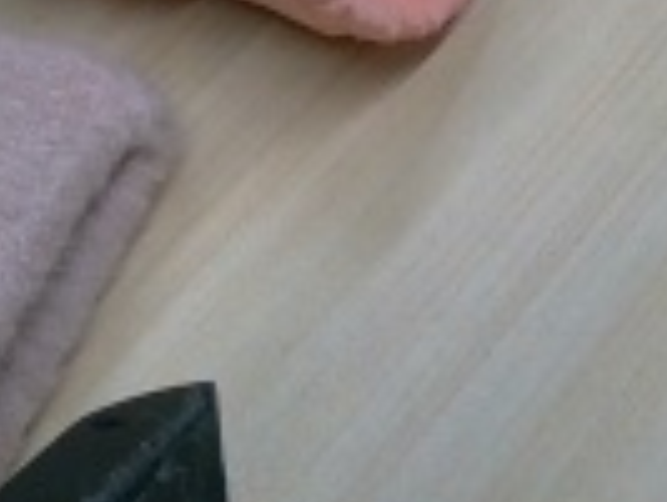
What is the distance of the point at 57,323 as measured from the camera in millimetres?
150

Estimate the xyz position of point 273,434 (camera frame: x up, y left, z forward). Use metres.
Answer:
(-0.024, 0.007, 0.143)

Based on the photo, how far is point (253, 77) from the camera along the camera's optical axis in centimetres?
17.7

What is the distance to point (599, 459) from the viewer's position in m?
0.133

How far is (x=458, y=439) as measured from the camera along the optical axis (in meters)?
0.138

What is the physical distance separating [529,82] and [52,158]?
0.228ft

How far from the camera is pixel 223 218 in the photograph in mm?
163

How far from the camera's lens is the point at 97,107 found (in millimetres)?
156

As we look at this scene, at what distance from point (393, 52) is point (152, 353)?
6.1 centimetres

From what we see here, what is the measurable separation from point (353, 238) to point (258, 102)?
0.097 feet

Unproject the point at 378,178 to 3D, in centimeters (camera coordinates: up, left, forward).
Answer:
(1.0, -0.7, 16.3)

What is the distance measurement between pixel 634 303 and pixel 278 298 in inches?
1.92

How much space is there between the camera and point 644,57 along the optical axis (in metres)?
0.169

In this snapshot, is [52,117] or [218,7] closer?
[52,117]

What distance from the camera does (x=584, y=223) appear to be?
0.154m

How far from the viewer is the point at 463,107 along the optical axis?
0.553ft

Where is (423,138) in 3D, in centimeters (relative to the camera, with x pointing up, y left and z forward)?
(1.7, -1.4, 16.6)

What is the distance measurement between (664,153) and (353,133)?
4.6 centimetres

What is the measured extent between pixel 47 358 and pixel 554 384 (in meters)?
0.065
